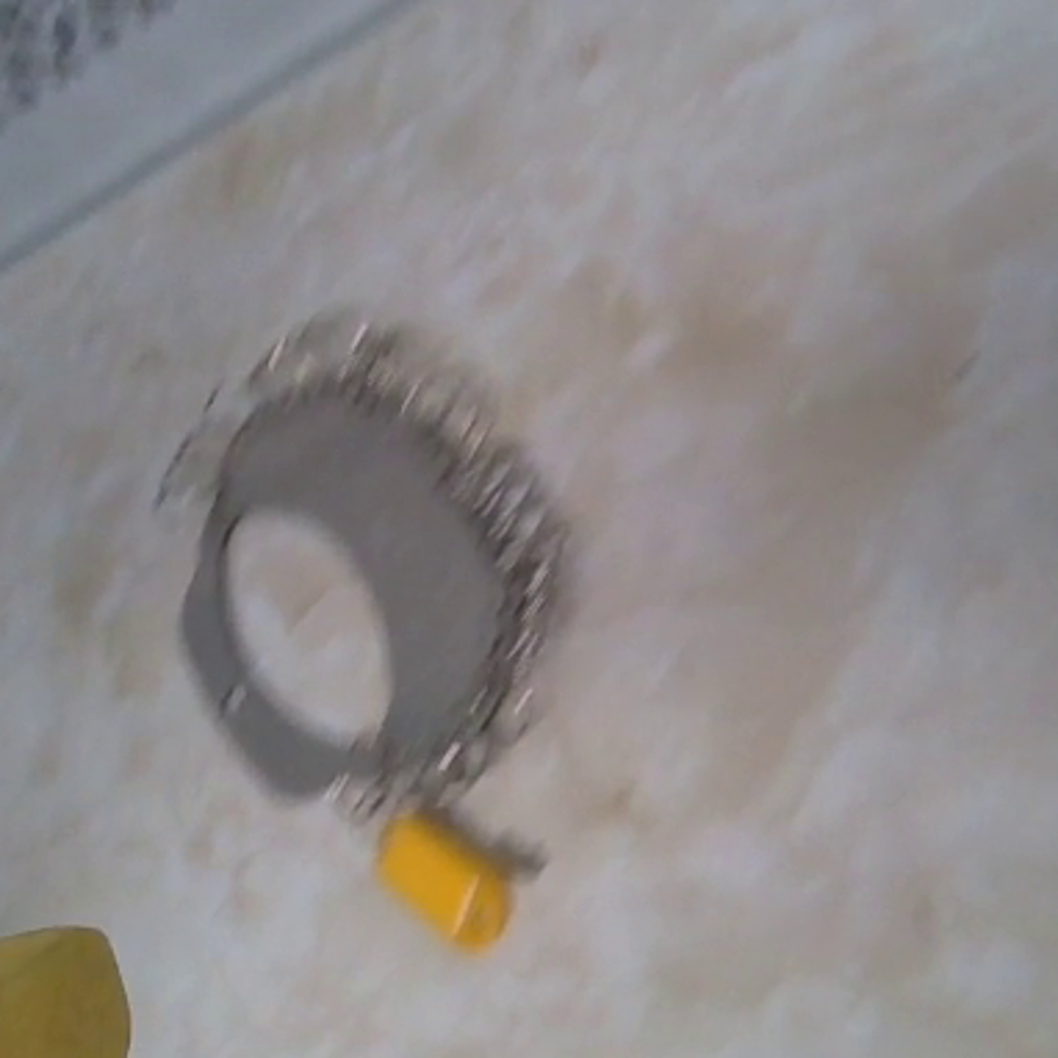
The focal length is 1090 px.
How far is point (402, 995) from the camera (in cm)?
28.7
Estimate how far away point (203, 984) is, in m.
0.325
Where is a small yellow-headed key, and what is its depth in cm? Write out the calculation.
Pixel: (450, 879)
Edge pixels: (416, 912), (474, 846)
Size in pixels = √((474 - 416)² + (912 - 846)²) = 88 px
Real size ≈ 2.3 cm
Distance = focal length × real size / size in pixels = 1090 × 2.3 / 88 = 28.5 cm
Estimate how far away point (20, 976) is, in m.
0.081
